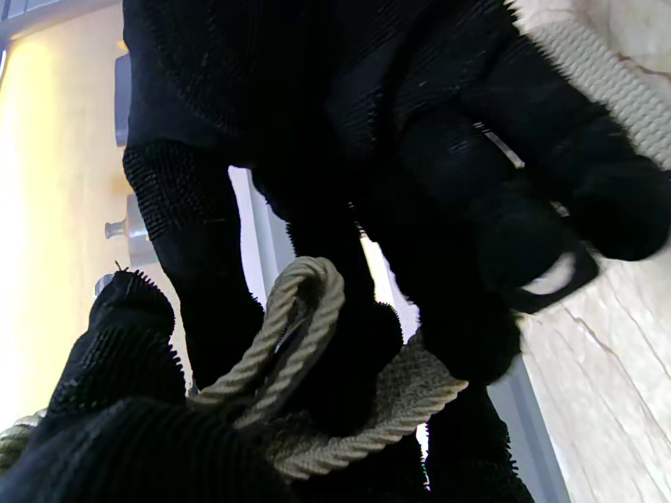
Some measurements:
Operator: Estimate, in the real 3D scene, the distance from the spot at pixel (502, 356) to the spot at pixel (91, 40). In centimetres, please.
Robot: approx. 73.8 cm
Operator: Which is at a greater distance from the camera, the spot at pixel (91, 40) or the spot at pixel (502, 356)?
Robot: the spot at pixel (91, 40)
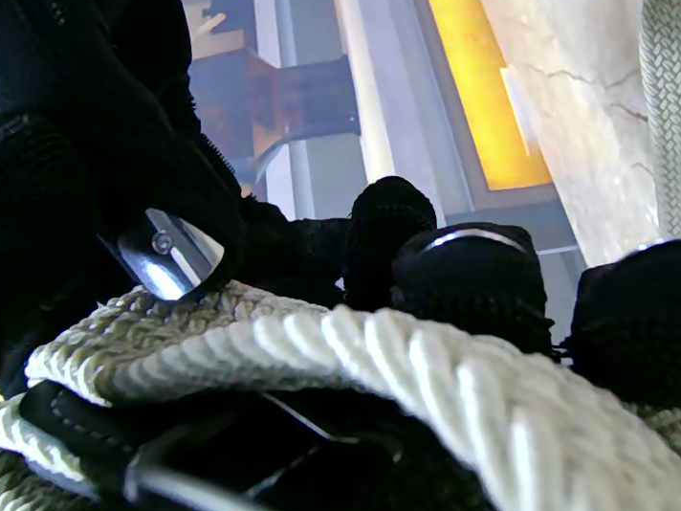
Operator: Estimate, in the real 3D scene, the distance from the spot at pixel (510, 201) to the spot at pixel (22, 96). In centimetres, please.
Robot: approx. 46.5 cm
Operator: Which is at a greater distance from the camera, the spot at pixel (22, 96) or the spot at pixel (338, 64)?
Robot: the spot at pixel (338, 64)
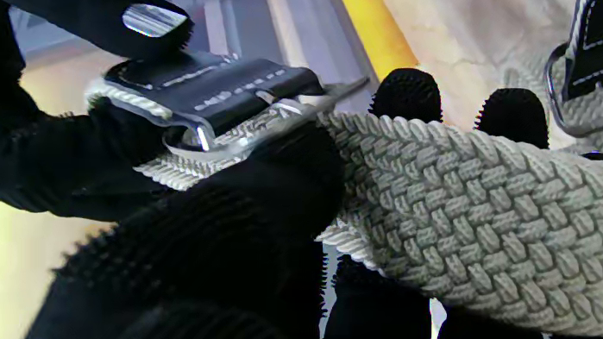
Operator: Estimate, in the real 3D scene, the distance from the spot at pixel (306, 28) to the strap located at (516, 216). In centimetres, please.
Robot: approx. 65.3 cm
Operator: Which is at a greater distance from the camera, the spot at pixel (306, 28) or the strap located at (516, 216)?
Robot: the spot at pixel (306, 28)
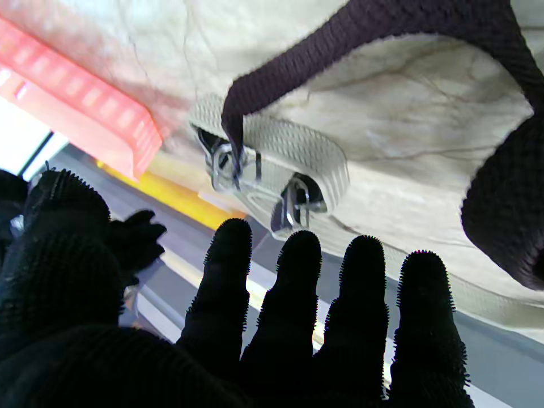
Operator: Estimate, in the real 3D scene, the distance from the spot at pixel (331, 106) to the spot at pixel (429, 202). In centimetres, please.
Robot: approx. 10.8 cm
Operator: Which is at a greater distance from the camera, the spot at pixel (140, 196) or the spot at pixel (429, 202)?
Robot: the spot at pixel (140, 196)
